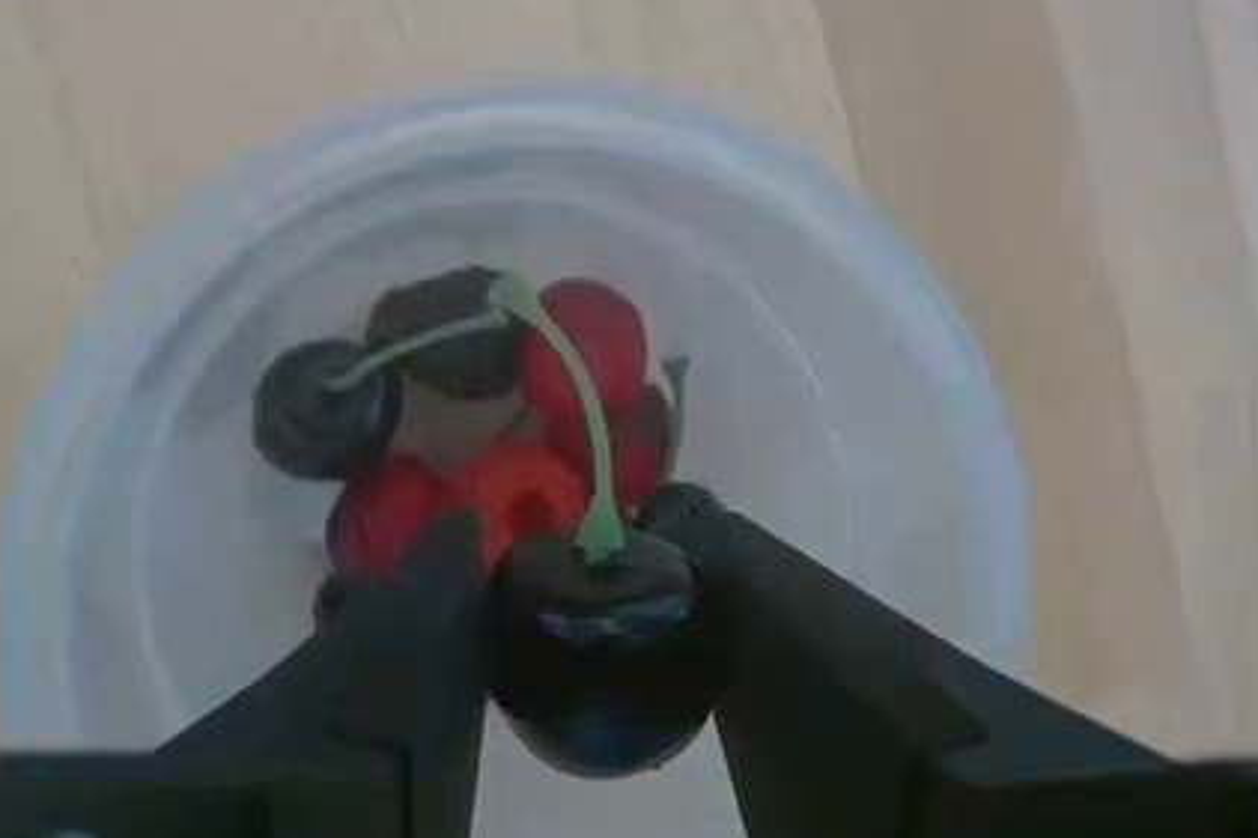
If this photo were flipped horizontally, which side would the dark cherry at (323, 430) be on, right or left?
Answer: Right.
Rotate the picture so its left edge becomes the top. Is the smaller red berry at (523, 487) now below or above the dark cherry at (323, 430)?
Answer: Below.
